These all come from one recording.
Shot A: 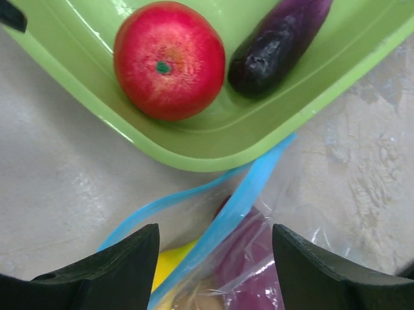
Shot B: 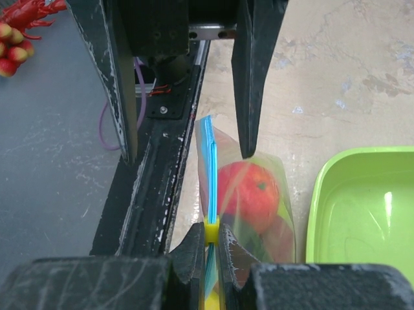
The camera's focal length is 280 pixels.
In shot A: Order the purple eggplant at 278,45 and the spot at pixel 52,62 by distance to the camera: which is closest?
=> The spot at pixel 52,62
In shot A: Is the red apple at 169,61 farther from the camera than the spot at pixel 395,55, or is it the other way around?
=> The spot at pixel 395,55
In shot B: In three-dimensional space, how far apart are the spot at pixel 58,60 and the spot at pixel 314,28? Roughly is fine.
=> 57 centimeters
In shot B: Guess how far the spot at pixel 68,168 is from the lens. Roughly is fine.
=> 52 centimeters
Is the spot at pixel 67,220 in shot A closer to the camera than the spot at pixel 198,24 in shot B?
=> Nope
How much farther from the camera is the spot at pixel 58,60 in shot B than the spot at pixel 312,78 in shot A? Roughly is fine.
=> 46 centimeters
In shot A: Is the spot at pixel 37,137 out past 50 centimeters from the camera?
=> Nope
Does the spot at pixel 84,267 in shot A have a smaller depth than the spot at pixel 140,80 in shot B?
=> Yep
